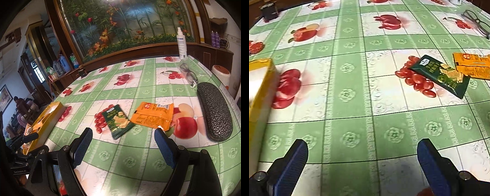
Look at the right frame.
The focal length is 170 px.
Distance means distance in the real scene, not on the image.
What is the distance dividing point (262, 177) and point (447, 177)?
0.093 m

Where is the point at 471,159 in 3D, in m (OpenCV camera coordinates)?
(0.122, 0.073, 0.164)

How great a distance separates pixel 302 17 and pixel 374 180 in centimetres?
47.8

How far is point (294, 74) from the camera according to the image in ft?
0.890

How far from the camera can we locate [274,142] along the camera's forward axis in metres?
0.189

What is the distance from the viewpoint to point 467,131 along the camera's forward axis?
18.8 cm

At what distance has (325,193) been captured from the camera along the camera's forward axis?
0.495 ft

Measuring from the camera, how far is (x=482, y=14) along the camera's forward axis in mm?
415

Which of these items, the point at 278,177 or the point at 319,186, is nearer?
the point at 278,177

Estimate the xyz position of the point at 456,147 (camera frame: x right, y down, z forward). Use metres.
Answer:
(0.104, 0.058, 0.177)

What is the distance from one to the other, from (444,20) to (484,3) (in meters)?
1.124

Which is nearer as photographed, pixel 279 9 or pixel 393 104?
pixel 393 104

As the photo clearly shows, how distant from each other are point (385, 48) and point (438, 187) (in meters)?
0.266

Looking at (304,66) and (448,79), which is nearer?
(448,79)

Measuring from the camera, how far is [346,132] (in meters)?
0.198

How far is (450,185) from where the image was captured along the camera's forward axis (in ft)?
0.219

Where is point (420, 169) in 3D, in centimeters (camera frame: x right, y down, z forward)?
(5.5, 7.7, 16.4)

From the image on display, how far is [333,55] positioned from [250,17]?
1267 millimetres

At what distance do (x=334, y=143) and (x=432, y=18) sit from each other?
39.2 centimetres

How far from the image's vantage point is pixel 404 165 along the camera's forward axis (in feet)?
0.555

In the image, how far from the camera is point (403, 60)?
0.277m

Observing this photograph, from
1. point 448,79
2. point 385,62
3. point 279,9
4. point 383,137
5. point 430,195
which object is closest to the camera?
point 430,195

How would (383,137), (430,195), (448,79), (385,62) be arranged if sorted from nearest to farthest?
(430,195)
(383,137)
(448,79)
(385,62)
